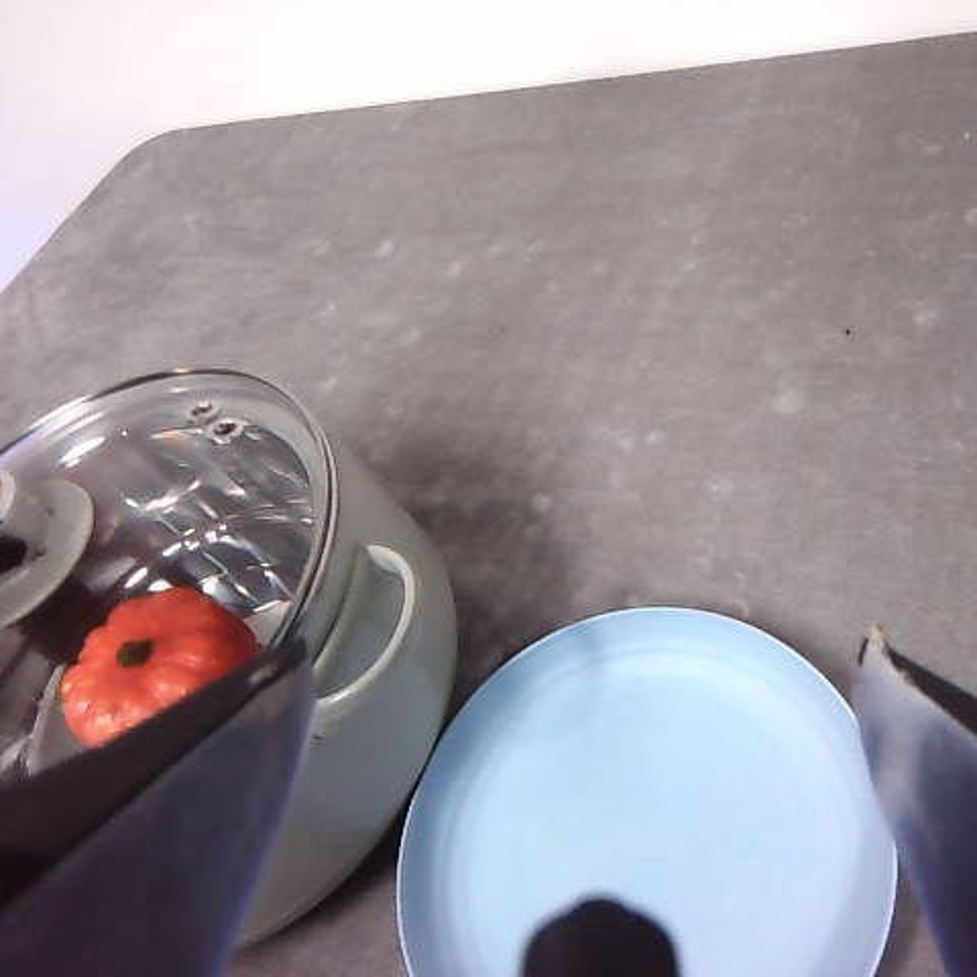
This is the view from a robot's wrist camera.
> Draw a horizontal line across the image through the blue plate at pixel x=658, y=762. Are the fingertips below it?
no
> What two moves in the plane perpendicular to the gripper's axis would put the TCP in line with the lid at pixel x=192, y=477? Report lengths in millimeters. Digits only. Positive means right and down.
-195, 89
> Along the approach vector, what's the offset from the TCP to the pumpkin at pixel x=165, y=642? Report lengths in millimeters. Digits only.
224
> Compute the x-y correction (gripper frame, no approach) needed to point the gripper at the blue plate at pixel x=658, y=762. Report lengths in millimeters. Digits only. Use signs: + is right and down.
32, 184
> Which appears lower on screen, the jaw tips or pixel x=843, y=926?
pixel x=843, y=926
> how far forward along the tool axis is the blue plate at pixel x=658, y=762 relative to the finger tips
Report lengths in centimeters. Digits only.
21.3
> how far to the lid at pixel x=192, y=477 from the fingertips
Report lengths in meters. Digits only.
0.379
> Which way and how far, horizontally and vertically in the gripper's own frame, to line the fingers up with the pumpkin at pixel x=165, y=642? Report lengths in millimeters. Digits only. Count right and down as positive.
-177, 130
